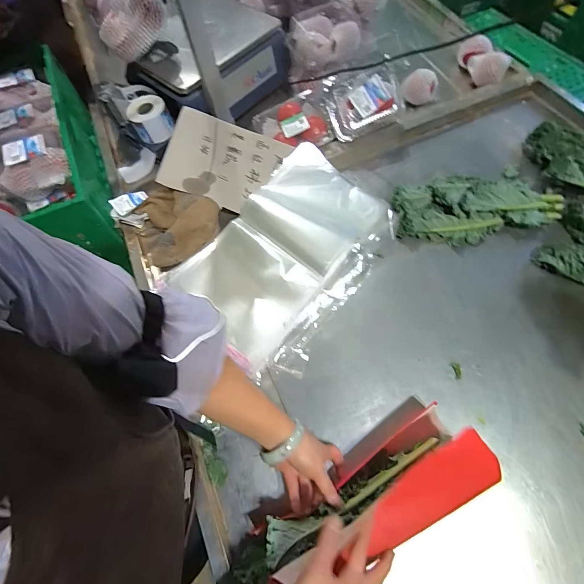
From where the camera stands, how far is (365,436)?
0.532m

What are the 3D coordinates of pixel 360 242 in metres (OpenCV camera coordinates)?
(0.141, -0.102, 0.681)

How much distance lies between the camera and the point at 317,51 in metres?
0.775

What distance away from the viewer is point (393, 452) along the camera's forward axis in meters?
0.498

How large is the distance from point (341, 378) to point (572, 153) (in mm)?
723

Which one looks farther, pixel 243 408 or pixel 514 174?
pixel 514 174

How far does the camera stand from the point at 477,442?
1.423 ft

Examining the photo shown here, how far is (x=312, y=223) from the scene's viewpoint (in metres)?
0.700

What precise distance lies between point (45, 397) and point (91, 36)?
4.882ft

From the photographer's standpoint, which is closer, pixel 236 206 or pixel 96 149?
pixel 236 206

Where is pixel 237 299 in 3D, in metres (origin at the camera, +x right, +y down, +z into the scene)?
(-0.105, 0.014, 0.638)

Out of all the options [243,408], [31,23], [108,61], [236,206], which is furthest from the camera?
[108,61]

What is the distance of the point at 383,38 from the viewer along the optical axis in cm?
95.3

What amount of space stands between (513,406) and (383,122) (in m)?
0.668

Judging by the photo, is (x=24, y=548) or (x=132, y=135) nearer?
(x=24, y=548)

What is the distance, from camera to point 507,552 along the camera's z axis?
1.541ft

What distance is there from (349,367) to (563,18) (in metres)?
1.953

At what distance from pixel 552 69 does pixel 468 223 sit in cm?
86.9

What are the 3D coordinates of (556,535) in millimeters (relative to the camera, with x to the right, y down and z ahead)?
(382, 352, 475)

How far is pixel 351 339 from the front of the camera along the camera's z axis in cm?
61.8

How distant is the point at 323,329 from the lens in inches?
24.55

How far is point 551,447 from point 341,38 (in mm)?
948

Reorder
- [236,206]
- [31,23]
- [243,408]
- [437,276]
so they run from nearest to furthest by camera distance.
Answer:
[243,408]
[437,276]
[236,206]
[31,23]
